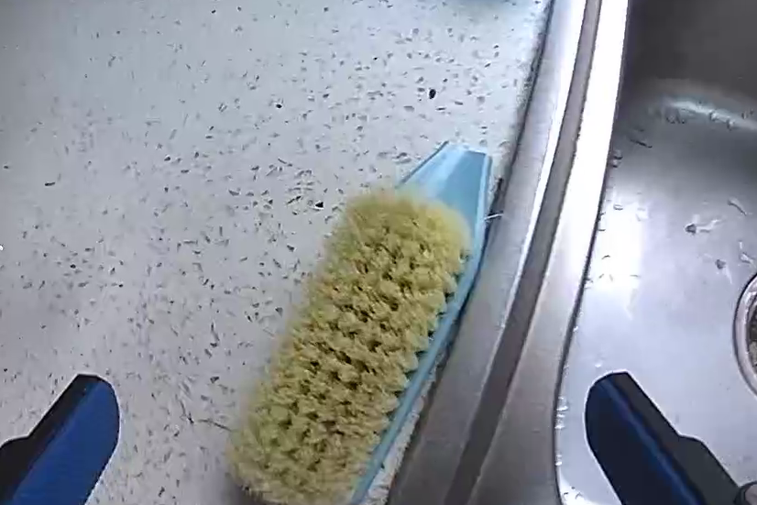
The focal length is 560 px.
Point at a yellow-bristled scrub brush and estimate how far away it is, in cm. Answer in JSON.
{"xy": [372, 325], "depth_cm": 13.3}
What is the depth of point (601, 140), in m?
0.171
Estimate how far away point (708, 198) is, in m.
0.333
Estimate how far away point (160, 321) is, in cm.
17.2
